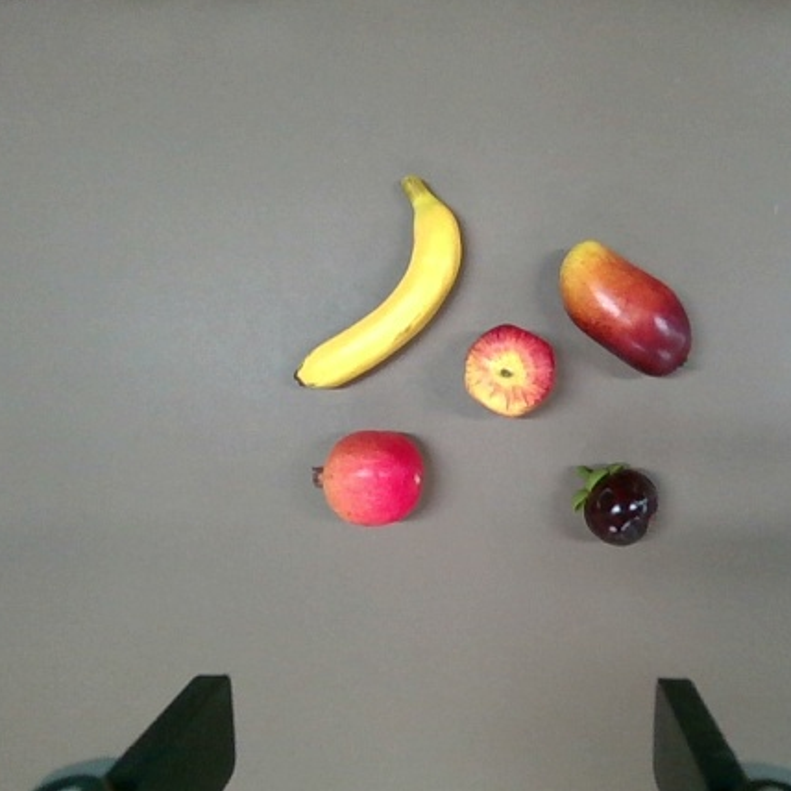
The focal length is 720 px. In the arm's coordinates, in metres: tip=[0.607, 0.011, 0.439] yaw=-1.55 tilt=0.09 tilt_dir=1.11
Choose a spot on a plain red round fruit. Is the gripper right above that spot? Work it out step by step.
Plain red round fruit: pixel (368, 477)
Where the gripper would land: (517, 492)
Gap right in the image ≈ -0.110 m
Gap up in the image ≈ 0.020 m
Image right, in the arm's axes = (cos(yaw), sin(yaw)) = (cos(-1.55), sin(-1.55)) = (0.021, -1.000)
Image up, in the arm's axes = (-sin(yaw), cos(yaw)) = (1.000, 0.021)
Move = gap right × image right + gap up × image up = -0.110 × (0.021, -1.000) + 0.020 × (1.000, 0.021) = (0.018, 0.110) m
Goal = tip + move = (0.607, 0.011) + (0.018, 0.110) = (0.625, 0.121) m
Distance to move = √(0.018² + 0.110²) = 0.111 m
Lined up (within 0.02 m)? 0.111 ≥ 0.02, so no
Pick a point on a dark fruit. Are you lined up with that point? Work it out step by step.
Dark fruit: pixel (620, 496)
Where the gripper would land: (517, 492)
Gap right in the image ≈ 0.081 m
Gap up in the image ≈ 0.001 m
Image right, in the arm's axes = (cos(yaw), sin(yaw)) = (cos(-1.55), sin(-1.55)) = (0.021, -1.000)
Image up, in the arm's axes = (-sin(yaw), cos(yaw)) = (1.000, 0.021)
Move = gap right × image right + gap up × image up = 0.081 × (0.021, -1.000) + 0.001 × (1.000, 0.021) = (0.003, -0.081) m
Goal = tip + move = (0.607, 0.011) + (0.003, -0.081) = (0.610, -0.070) m
Distance to move = √(0.003² + (-0.081)²) = 0.081 m
Lined up (within 0.02 m)? 0.081 ≥ 0.02, so no
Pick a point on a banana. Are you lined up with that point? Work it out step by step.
Banana: pixel (344, 357)
Where the gripper would land: (517, 492)
Gap right in the image ≈ -0.134 m
Gap up in the image ≈ 0.114 m
Image right, in the arm's axes = (cos(yaw), sin(yaw)) = (cos(-1.55), sin(-1.55)) = (0.021, -1.000)
Image up, in the arm's axes = (-sin(yaw), cos(yaw)) = (1.000, 0.021)
Move = gap right × image right + gap up × image up = -0.134 × (0.021, -1.000) + 0.114 × (1.000, 0.021) = (0.111, 0.136) m
Goal = tip + move = (0.607, 0.011) + (0.111, 0.136) = (0.718, 0.147) m
Distance to move = √(0.111² + 0.136²) = 0.176 m
Lined up (within 0.02 m)? 0.176 ≥ 0.02, so no
